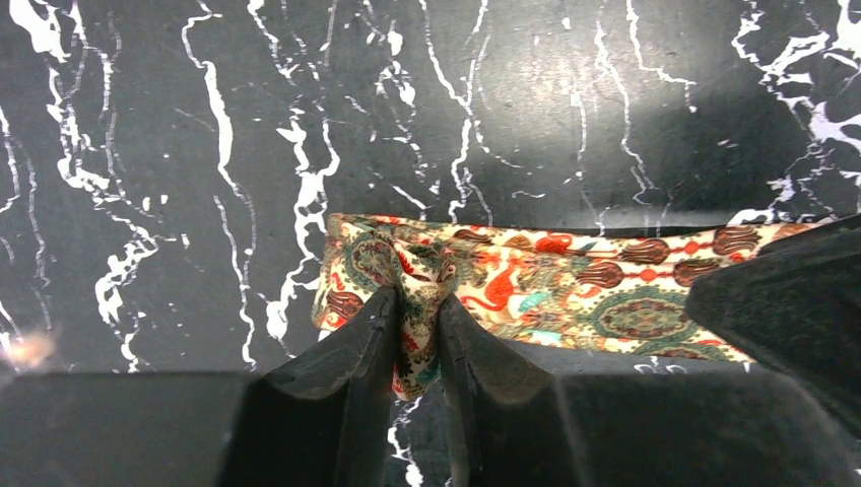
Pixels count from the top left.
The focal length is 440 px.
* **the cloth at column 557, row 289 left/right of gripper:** right
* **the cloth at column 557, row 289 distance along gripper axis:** 2.2 centimetres
